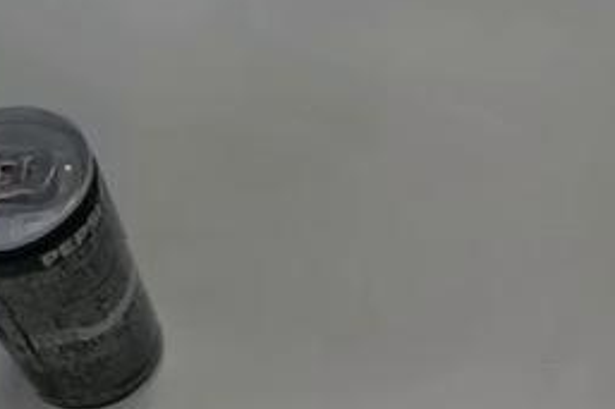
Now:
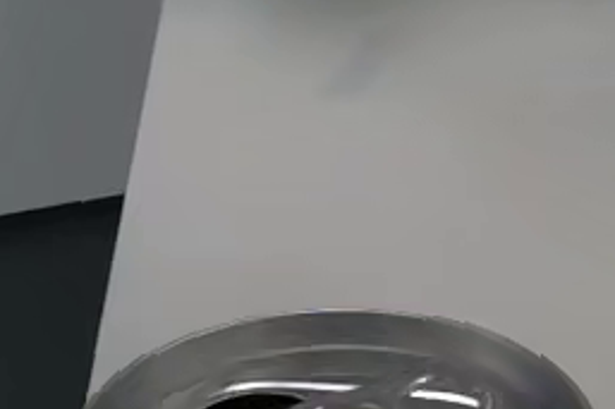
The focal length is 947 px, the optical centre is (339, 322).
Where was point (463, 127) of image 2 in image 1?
out of view
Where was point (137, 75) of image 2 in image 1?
out of view
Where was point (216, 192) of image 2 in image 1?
out of view
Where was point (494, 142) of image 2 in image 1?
out of view
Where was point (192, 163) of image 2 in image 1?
out of view
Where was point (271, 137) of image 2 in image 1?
out of view
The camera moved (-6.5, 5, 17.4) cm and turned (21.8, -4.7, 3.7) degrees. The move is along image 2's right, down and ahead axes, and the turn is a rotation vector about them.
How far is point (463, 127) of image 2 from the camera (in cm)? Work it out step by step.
Same point in image 1: out of view, so can't triangulate
Depth by eye ≈ 37.1 cm
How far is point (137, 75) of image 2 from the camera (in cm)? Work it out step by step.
Same point in image 1: out of view, so can't triangulate
Depth by eye ≈ 174.7 cm
